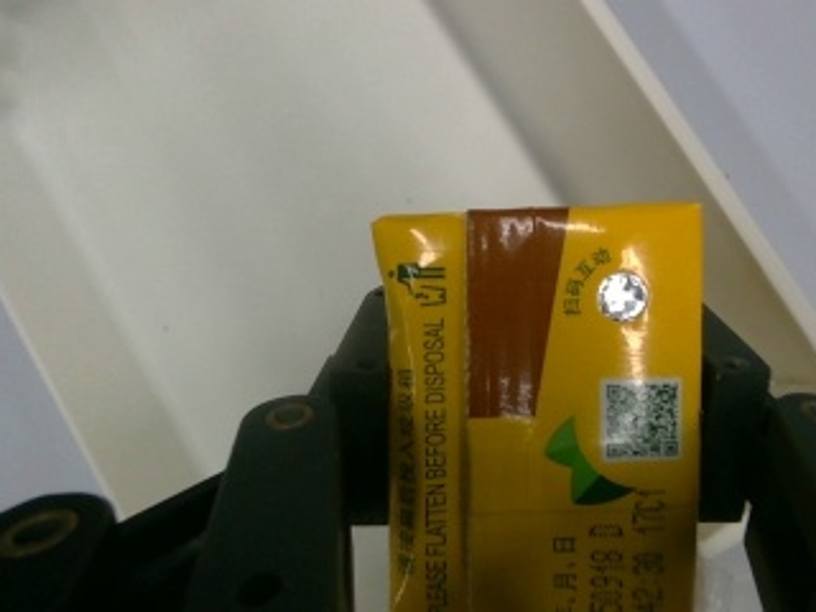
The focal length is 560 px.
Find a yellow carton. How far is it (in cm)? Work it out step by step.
Pixel: (544, 297)
Opposite edges: (391, 407), (697, 407)
Size in the image = 697 - 391 = 306 px
Physical size ≈ 4.2 cm
Depth = focal length × physical size / size in the image = 560 × 4.2 / 306 = 7.7 cm
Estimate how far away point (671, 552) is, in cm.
7.6
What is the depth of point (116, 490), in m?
0.188
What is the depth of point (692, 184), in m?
0.205
